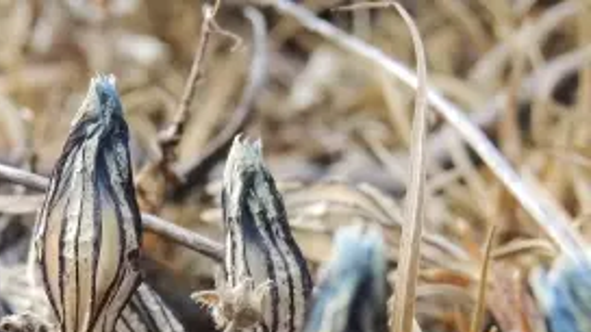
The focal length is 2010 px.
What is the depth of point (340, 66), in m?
0.227
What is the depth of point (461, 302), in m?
0.157
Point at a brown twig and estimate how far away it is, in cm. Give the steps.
Location: (240, 109)
Edge pixels: (179, 194), (266, 20)
Size in the image = sqrt((266 - 179)**2 + (194 - 20)**2) = 195 px
Actual size ~ 1.6 cm
Distance = focal length * actual size / size in the image = 2010 * 1.6 / 195 = 16.5 cm
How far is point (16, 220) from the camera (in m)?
0.165
